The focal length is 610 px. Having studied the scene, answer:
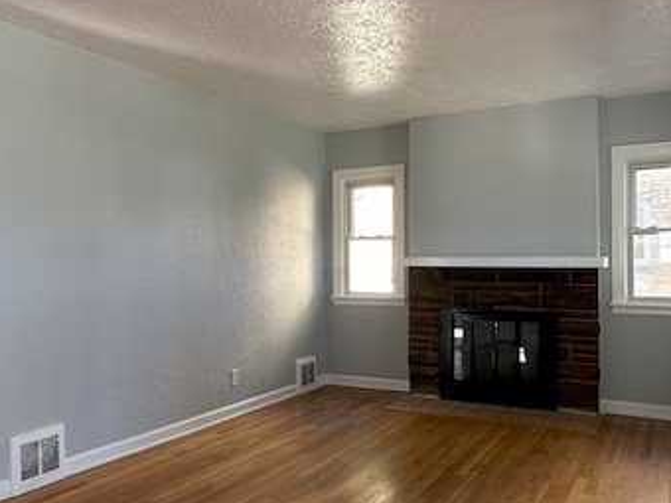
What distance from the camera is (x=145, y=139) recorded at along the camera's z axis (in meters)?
4.06

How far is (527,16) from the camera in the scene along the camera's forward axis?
3.18 m

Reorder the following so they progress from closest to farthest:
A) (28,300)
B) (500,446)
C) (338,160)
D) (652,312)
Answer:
(28,300)
(500,446)
(652,312)
(338,160)

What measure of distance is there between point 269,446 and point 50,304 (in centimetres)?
166

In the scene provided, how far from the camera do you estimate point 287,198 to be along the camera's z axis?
550 cm

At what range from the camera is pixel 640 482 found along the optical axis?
3370mm

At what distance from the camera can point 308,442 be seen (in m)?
4.13

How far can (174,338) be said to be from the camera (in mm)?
4255

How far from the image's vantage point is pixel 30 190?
10.9 feet

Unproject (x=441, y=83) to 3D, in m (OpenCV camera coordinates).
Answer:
(0.76, -1.22, 4.44)

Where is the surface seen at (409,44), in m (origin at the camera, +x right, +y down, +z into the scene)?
(0.43, -1.21, 3.58)

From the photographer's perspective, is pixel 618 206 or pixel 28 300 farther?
pixel 618 206

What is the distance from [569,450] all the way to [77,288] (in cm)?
325

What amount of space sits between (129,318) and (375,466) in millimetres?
1820

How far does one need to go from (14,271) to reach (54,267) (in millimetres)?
238

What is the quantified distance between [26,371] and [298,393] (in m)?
2.73

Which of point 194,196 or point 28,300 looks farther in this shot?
point 194,196

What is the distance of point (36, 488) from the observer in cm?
327

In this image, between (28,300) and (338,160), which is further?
(338,160)

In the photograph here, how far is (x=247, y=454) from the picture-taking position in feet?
12.7

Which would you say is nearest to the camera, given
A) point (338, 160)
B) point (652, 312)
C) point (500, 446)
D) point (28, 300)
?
point (28, 300)

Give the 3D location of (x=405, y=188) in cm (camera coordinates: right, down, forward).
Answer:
(66, -60, 579)

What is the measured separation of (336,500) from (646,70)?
3.41 m
